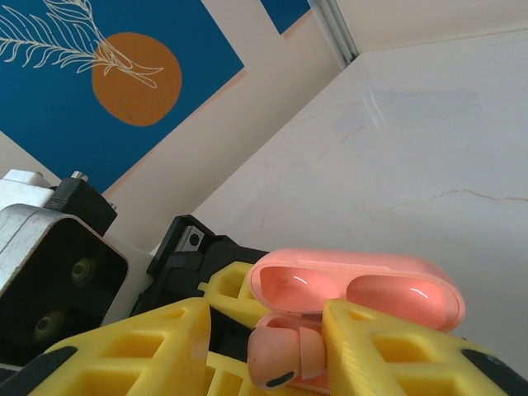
Depth of the earbud seen at (281,354) from the viewer (centimeters)? Round it. Just the number.
Answer:
9
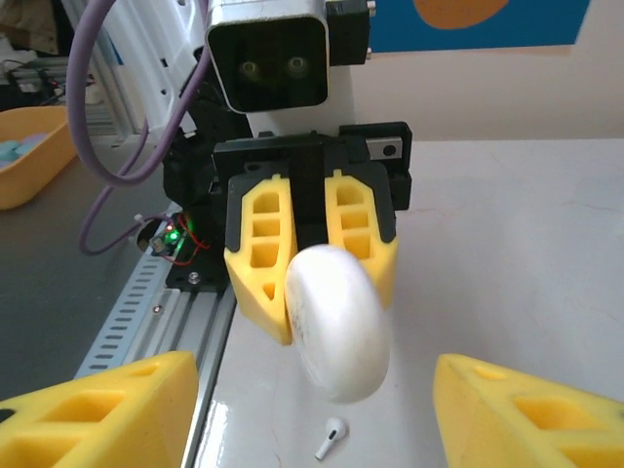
Depth of the white earbud seen at (336,426) from the viewer (centimeters)? Round it. Just the number.
Answer:
30
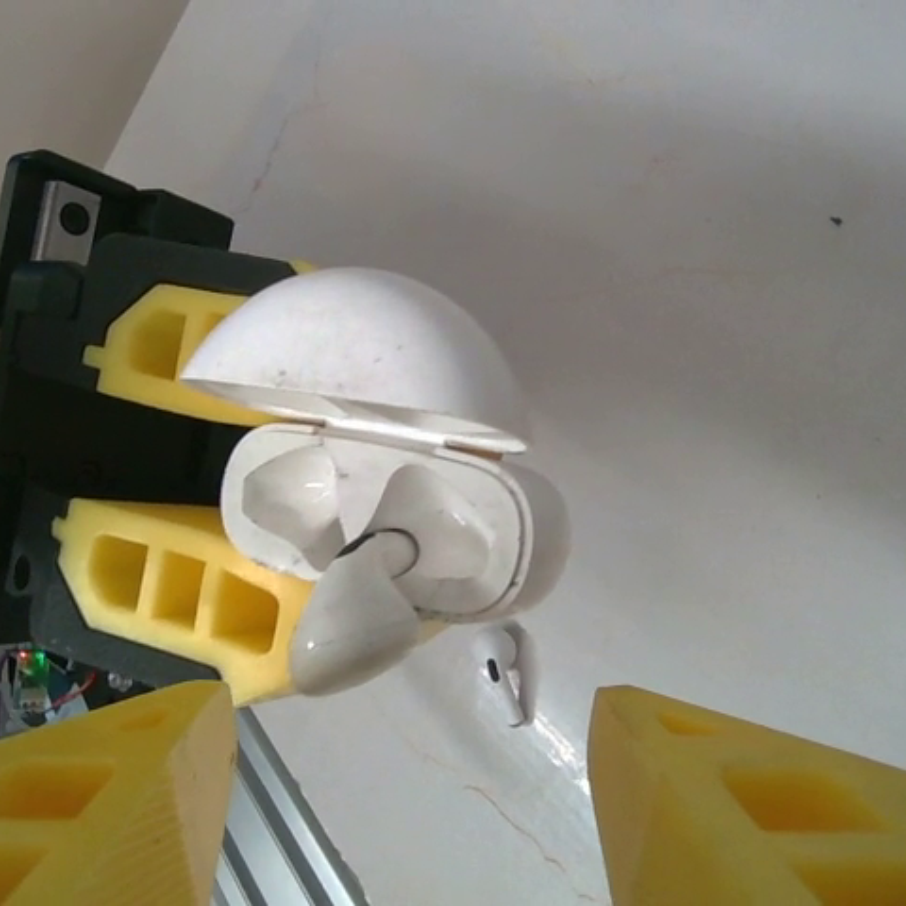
Depth of the lid seen at (361,350) from the viewer (centimeters)? Round it. Just the number.
Answer:
8
